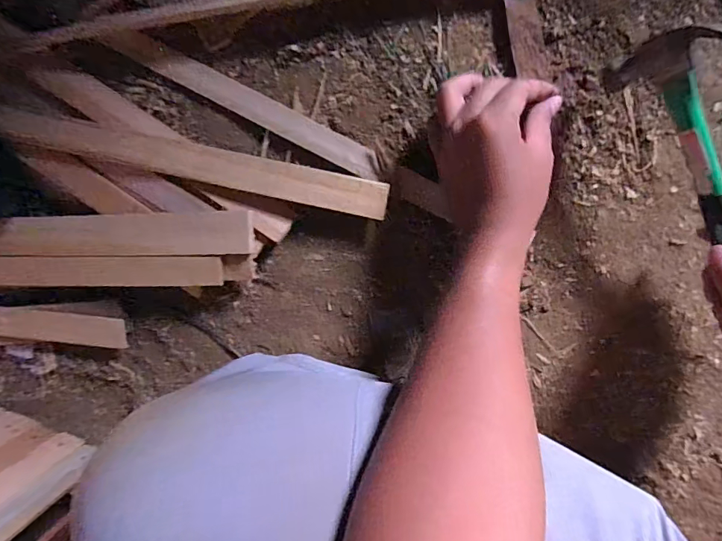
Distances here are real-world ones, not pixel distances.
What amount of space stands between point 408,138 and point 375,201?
7.0 cm

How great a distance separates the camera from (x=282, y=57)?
1.404 feet

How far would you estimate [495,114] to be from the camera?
0.317 meters

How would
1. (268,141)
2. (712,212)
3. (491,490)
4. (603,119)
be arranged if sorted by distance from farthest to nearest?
(268,141)
(603,119)
(712,212)
(491,490)

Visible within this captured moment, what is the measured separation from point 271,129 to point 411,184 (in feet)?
0.466

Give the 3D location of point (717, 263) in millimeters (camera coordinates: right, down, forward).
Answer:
(266, -5, 318)

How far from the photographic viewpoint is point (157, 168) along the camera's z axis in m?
0.447

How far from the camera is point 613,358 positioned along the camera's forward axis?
40.7 cm

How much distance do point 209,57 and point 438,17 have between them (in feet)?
0.706

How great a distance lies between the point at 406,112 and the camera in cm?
41.6

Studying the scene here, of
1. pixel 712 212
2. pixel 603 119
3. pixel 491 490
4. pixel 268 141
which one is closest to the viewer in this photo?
pixel 491 490

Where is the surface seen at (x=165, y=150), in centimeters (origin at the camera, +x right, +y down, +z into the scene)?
(-18.5, -11.4, 44.9)

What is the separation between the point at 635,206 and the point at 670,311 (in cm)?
10.1

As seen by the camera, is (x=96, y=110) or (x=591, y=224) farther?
(x=96, y=110)

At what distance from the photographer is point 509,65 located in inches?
15.19

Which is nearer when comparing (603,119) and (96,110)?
(603,119)

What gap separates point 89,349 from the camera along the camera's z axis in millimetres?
504

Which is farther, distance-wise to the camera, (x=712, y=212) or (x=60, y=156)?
(x=60, y=156)

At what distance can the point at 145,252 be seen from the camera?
1.534 feet

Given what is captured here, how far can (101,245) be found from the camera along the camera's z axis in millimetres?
473

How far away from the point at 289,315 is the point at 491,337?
233mm

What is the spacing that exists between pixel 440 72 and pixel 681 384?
36.1cm

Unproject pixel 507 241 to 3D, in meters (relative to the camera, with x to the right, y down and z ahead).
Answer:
(0.105, -0.021, 0.316)
